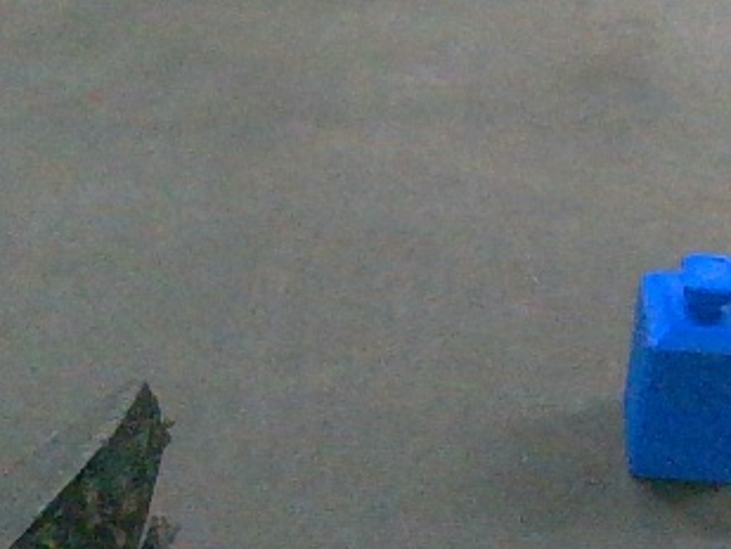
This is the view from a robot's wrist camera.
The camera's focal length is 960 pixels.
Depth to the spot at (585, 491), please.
about 376mm
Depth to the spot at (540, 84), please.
about 705mm
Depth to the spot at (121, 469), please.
about 94mm
